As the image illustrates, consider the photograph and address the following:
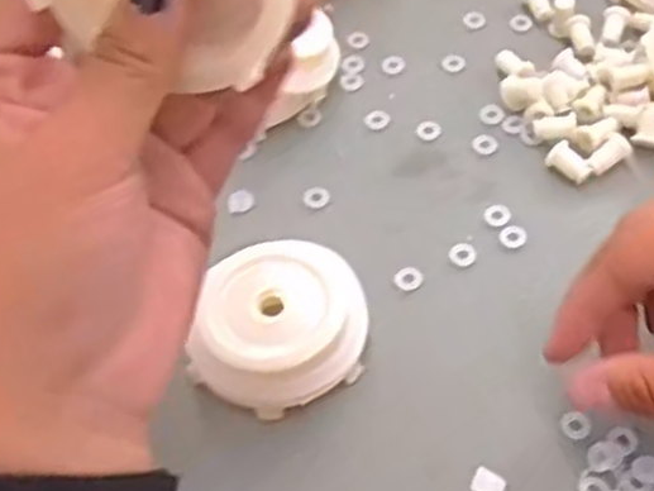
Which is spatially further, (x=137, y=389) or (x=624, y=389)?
(x=624, y=389)

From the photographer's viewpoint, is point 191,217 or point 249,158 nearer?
point 191,217

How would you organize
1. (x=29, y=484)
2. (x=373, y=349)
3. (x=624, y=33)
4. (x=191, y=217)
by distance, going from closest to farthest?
1. (x=29, y=484)
2. (x=191, y=217)
3. (x=373, y=349)
4. (x=624, y=33)

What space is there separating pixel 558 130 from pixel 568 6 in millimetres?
65

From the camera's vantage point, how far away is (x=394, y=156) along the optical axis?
1.208 ft

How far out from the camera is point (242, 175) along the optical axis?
0.37m

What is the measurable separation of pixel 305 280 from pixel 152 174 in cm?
7.9

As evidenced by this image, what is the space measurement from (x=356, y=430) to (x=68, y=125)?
0.14 meters

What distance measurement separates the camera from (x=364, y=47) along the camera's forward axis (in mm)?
404

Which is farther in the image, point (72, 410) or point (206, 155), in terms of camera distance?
point (206, 155)

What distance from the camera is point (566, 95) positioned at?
36.8 centimetres

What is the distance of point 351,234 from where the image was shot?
347 millimetres

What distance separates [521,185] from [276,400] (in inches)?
4.89

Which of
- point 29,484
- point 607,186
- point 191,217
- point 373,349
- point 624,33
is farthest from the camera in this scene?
point 624,33

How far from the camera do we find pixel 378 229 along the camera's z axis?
348mm

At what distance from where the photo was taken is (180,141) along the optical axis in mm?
258

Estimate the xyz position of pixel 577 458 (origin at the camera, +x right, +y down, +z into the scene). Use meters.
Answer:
(0.076, 0.065, 0.286)

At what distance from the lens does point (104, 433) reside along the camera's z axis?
0.22 meters

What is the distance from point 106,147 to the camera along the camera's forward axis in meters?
0.21

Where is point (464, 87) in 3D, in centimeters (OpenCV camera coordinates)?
(5.6, -6.4, 38.5)

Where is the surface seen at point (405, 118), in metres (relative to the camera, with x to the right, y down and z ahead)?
(0.031, -0.050, 0.379)

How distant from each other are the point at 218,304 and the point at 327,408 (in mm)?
48
